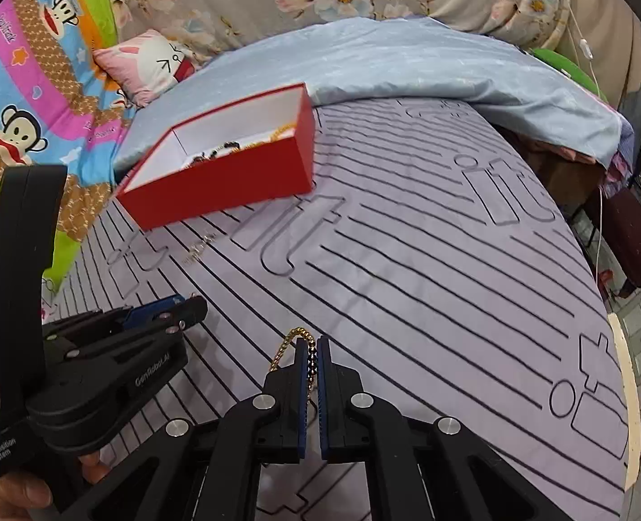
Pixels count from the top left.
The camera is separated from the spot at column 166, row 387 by 7.1in.
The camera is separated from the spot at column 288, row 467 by 5.2in.
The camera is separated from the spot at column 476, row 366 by 5.7in.
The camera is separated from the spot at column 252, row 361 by 7.2in.
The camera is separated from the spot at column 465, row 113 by 13.3in.
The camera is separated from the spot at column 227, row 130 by 15.3in.
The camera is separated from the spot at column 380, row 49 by 21.0in.
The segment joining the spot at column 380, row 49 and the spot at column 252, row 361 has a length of 28.3in.
